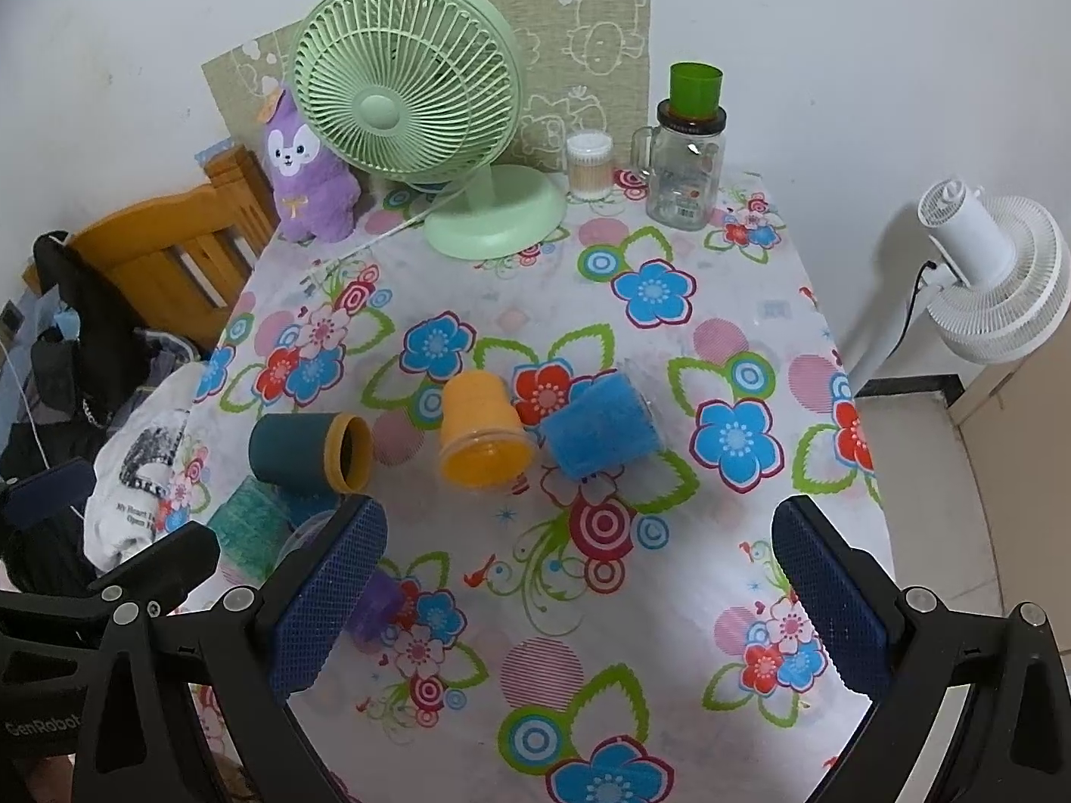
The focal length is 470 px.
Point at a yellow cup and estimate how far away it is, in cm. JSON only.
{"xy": [487, 448], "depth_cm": 33.2}
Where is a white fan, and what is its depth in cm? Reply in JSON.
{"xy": [974, 298], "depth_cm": 50.1}
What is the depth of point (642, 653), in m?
0.282
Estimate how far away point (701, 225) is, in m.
0.511
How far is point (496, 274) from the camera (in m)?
0.491
